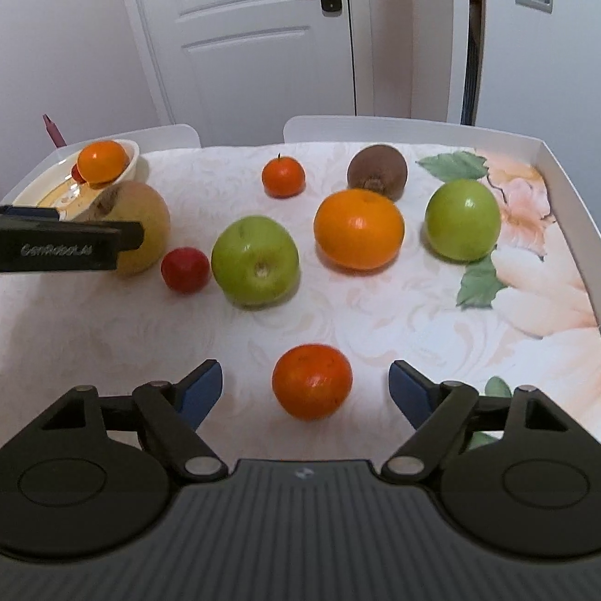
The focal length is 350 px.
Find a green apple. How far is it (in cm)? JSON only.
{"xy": [254, 259], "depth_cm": 18.7}
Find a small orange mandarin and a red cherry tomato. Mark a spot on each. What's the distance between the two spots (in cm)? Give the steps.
Small orange mandarin: at (311, 380), depth ≈ 14.7 cm
Red cherry tomato: at (184, 268), depth ≈ 21.6 cm
Offset across the image ≈ 9.7 cm
Depth offset = 21.6 − 14.7 = 6.9 cm
Distance = √(offset across the image² + depth offset²) = √(9.7² + 6.9²) = 11.9 cm
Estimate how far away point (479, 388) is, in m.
0.161
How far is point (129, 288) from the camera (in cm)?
23.8
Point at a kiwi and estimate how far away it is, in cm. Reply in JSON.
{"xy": [375, 172], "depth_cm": 25.1}
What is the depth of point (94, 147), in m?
0.318
